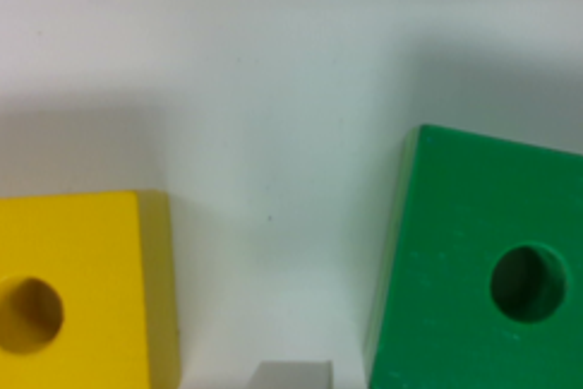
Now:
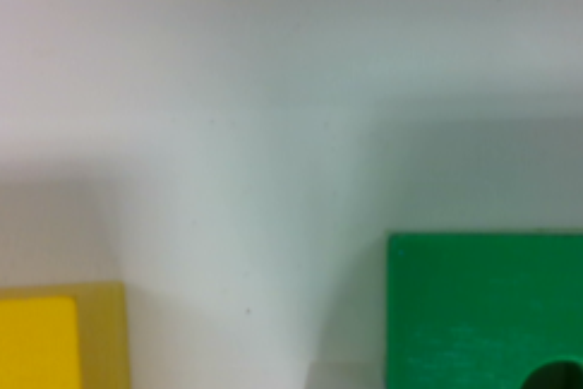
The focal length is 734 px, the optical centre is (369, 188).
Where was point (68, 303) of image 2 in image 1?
[131, 196]
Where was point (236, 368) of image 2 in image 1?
[260, 264]
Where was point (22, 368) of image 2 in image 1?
[94, 248]
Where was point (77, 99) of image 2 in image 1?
[127, 39]
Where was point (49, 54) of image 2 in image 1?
[103, 0]
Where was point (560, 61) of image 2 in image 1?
[532, 8]
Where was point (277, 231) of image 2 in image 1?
[294, 151]
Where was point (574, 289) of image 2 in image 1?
[536, 188]
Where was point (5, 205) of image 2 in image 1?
[68, 127]
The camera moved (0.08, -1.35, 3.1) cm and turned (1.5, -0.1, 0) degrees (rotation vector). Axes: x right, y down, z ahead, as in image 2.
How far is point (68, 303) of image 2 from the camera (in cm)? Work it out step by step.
In image 1: (131, 196)
Lens distortion: small
Without the rotation = (131, 196) rotated by (-1.5, 0.1, 0) degrees = (132, 215)
Shift in y = 215 − 303 = -88 px
Pixels from centre = 215 − 188 = 27 px
Depth = (focal length × move down − pixels from centre × move ahead) / shift = (734 × (-1.35) − 27 × 3.1) / (-88) = (-990.9 − 83.7) / (-88) = -1074.6 / (-88) = 12.2 cm
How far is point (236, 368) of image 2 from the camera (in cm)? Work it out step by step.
In image 1: (260, 264)
Lens distortion: small
Without the rotation = (260, 264) rotated by (-1.5, 0.1, 0) degrees = (261, 283)
Shift in y = 283 − 368 = -85 px
Pixels from centre = 283 − 188 = 95 px
Depth = (focal length × move down − pixels from centre × move ahead) / shift = (734 × (-1.35) − 95 × 3.1) / (-85) = (-990.9 − 294.5) / (-85) = -1285.4 / (-85) = 15.1 cm
